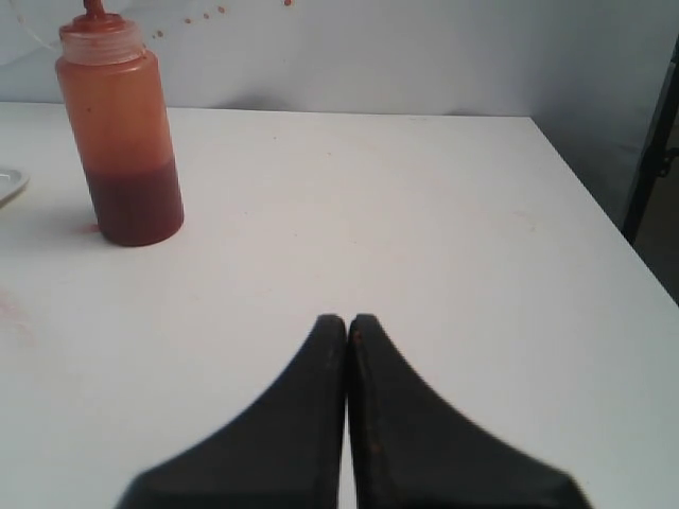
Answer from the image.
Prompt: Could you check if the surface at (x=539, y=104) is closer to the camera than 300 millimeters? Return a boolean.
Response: False

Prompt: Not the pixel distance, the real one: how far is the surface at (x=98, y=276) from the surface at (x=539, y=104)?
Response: 575 millimeters

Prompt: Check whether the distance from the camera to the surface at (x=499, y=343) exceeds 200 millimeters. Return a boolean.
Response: True

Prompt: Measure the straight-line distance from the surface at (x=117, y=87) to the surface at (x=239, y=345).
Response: 198 millimeters

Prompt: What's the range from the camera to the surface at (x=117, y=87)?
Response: 367 millimeters

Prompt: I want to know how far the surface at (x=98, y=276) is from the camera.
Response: 408 millimeters

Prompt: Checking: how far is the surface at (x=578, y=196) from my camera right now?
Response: 539 millimeters

